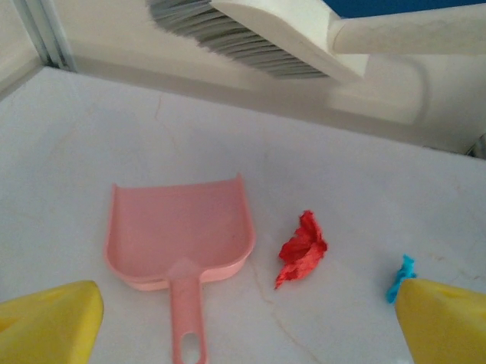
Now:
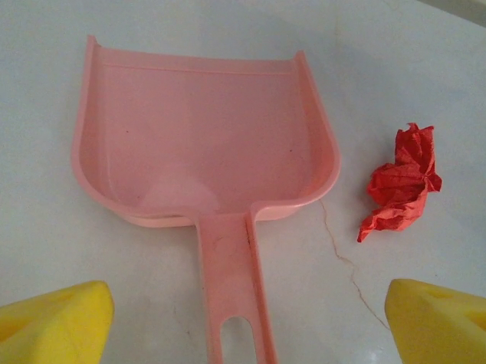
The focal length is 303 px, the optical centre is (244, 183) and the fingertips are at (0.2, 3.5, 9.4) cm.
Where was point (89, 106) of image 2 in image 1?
[113, 223]
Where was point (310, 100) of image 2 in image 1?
[243, 202]
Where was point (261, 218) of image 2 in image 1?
[210, 277]
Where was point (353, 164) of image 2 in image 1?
[276, 240]
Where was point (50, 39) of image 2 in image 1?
[90, 188]
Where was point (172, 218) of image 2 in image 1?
[157, 282]
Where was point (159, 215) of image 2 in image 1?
[150, 280]
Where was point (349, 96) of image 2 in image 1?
[273, 196]
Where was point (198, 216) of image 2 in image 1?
[171, 279]
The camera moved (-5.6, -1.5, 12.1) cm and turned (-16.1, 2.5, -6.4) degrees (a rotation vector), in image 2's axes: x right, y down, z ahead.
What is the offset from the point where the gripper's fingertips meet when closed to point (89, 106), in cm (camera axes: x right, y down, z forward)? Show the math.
Match in image 1: (113, 223)
Lens distortion: small, but there's too little parallax to triangulate reliably
Estimated depth ≈ 16.4 cm
Right of the camera = (x - centre x) · depth / focal length = (89 - 244) · 16.4 / 303 = -8.4 cm
Down from the camera = (y - centre y) · depth / focal length = (106 - 183) · 16.4 / 303 = -4.2 cm
From the fingertips = (right, down, depth) - fingertips = (-8.4, -4.2, 16.4) - (0.2, 3.5, 9.4) = (-8.6, -7.7, 7.0) cm
Between the fingers? no
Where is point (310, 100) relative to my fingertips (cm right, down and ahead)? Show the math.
Match in image 1: (243, 202)
Lens distortion: small
Corrected for the turn = (243, 202) rotated by (16.1, -2.5, 6.4) degrees = (232, 115)
Parallax in x = 232 - 310 = -78 px
Pixels from centre = 232 - 244 = -12 px
Depth = (focal length · move right - pixels from centre · move ahead) / parallax = (303 · (-5.6) - (-12) · 12.1) / (-78) = (-1696.8 - (-145.2)) / (-78) = -1551.6 / (-78) = 19.9 cm
Right of the camera = (x - centre x) · depth / focal length = (310 - 244) · 19.9 / 303 = 4.3 cm
Down from the camera = (y - centre y) · depth / focal length = (100 - 183) · 19.9 / 303 = -5.5 cm
From the fingertips = (right, down, depth) - fingertips = (4.3, -5.5, 19.9) - (0.2, 3.5, 9.4) = (4.1, -9.0, 10.5) cm
Between the fingers? no
